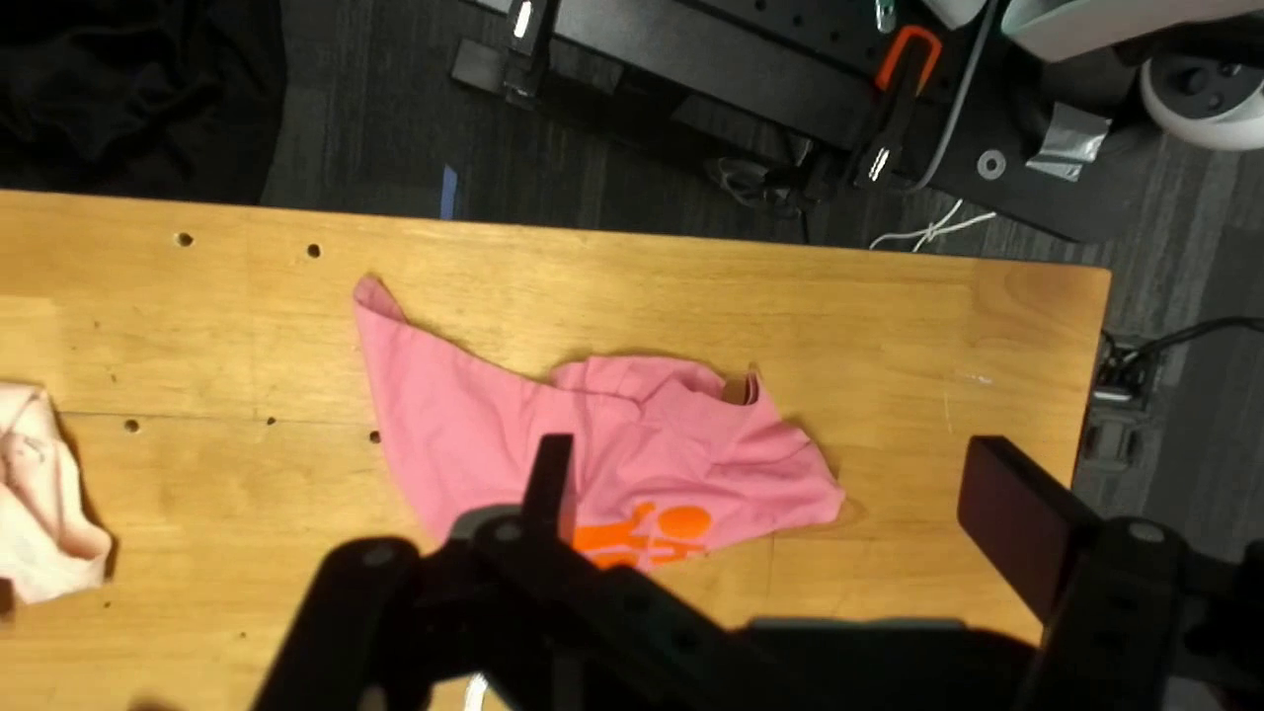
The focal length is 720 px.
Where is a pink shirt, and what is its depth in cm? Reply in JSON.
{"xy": [699, 475], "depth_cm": 50.3}
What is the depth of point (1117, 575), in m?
0.097
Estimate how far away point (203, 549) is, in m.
0.511
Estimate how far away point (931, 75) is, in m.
0.470
